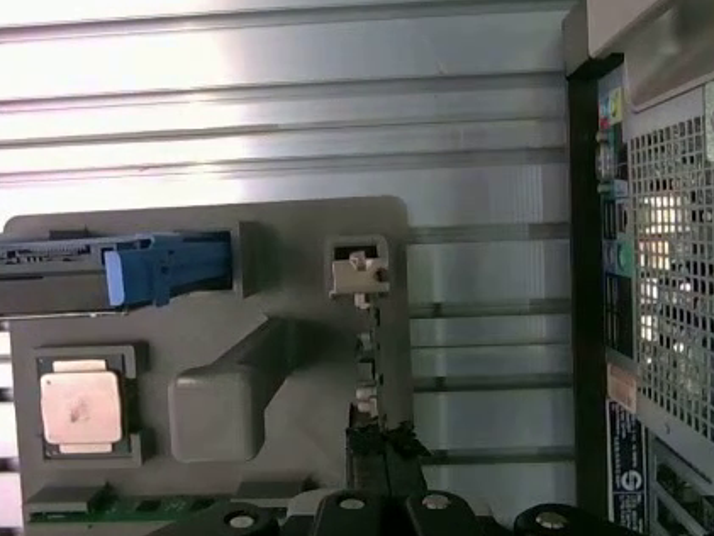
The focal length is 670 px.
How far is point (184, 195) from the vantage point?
363mm

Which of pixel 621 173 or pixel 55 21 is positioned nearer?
pixel 621 173

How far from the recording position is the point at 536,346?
1.172ft

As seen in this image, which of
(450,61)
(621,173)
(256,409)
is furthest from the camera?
(450,61)

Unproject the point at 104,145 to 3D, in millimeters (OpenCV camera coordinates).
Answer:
(-139, -68, 364)

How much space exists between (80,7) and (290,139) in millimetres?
138

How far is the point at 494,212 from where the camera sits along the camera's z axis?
354 millimetres

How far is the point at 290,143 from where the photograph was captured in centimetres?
35.7

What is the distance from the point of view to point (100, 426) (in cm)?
34.9

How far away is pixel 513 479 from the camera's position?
0.363 metres

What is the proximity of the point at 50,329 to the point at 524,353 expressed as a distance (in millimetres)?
257

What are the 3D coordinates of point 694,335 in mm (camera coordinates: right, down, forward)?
(120, 24, 238)

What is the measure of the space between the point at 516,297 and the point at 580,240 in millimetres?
46

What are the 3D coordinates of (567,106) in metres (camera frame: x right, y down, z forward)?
(0.105, -0.081, 0.331)

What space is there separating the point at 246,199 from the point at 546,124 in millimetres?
164

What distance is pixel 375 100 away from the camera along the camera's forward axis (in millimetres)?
353

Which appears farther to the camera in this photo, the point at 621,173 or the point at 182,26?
the point at 182,26

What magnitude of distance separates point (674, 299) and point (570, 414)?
0.124m

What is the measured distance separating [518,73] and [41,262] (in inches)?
9.89

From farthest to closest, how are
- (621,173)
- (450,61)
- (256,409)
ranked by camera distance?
(450,61), (621,173), (256,409)

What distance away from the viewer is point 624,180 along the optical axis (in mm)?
299

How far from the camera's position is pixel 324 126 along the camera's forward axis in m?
0.355
